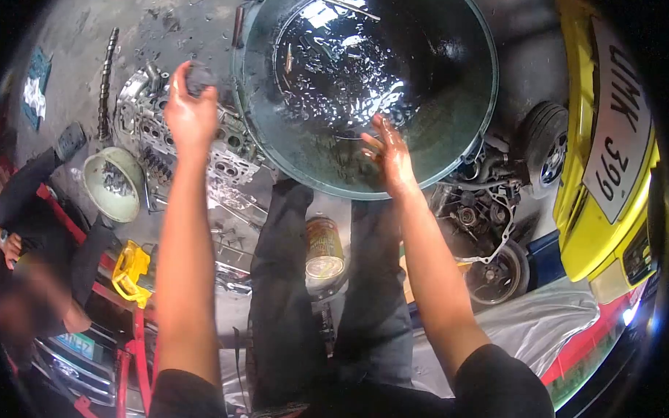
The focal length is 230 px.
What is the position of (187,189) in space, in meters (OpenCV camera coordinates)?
(-0.178, -0.026, 0.229)

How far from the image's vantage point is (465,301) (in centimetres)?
27.3

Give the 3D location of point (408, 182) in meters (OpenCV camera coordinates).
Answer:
(0.119, -0.044, 0.347)

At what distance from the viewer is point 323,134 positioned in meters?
0.641

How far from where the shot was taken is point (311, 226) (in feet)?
3.030

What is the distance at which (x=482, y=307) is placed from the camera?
104.9 centimetres

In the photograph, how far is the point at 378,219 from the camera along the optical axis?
2.045ft

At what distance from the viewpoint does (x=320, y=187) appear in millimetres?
493

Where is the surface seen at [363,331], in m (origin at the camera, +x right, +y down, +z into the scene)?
(0.064, 0.255, 0.418)

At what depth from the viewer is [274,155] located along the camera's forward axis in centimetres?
43.7

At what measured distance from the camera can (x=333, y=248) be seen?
0.831 meters

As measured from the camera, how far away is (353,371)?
1.235 ft
